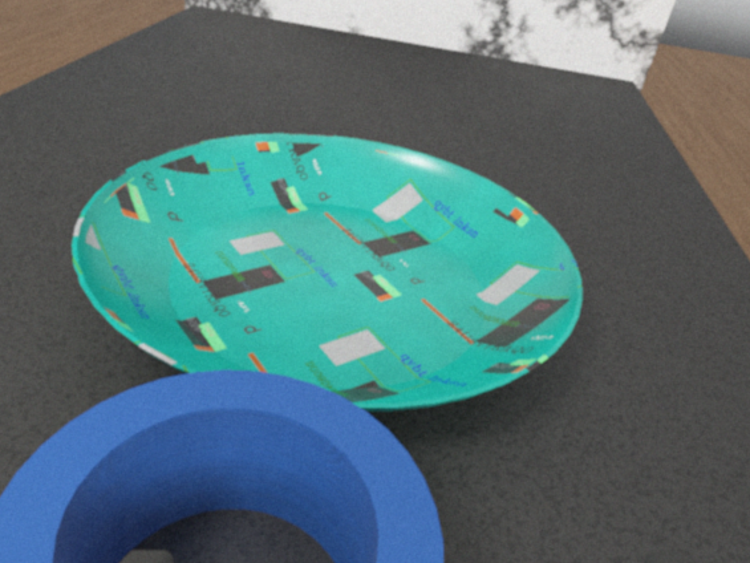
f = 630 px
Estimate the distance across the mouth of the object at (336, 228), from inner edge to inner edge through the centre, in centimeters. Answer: 23.5
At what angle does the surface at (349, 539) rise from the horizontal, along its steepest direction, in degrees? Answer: 90
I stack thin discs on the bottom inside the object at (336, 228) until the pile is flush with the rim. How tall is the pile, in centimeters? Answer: 2.9
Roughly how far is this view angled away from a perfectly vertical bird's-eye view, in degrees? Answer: 56
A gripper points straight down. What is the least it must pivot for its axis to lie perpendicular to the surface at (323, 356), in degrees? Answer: 0
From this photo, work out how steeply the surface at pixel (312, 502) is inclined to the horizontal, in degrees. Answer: 90
